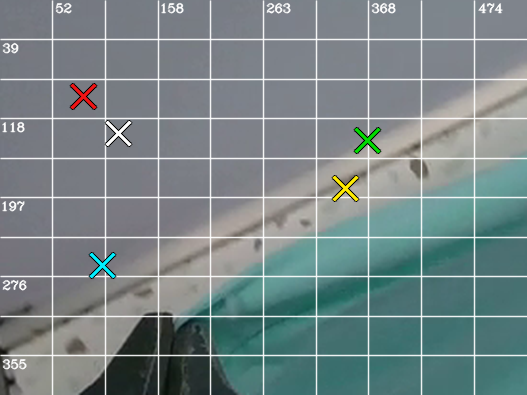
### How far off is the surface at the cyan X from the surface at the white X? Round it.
17 cm

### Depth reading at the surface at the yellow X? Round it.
62 cm

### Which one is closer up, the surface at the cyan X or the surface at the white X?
the surface at the white X

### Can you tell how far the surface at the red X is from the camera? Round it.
47 cm

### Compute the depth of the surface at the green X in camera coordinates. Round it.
63 cm

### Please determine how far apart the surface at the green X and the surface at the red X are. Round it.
25 cm

